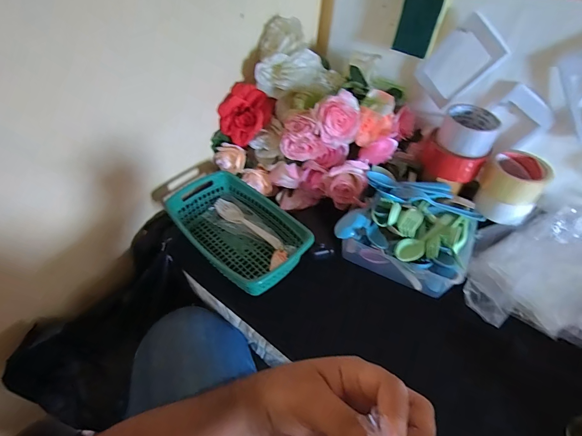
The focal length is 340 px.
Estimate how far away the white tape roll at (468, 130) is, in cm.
58.4
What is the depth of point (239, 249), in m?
0.553
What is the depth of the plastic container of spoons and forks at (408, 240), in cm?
58.6
